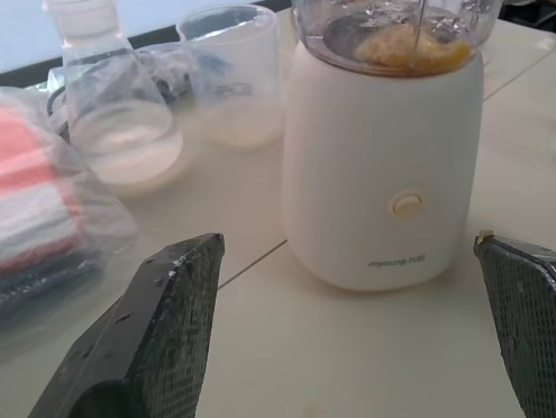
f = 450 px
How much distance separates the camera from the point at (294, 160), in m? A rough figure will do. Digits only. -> 0.27
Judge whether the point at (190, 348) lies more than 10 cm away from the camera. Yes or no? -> No
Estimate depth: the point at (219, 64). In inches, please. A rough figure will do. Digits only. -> 15
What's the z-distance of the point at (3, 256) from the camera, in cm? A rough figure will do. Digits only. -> 29
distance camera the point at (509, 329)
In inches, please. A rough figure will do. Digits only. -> 3
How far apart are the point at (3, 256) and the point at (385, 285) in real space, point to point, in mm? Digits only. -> 247
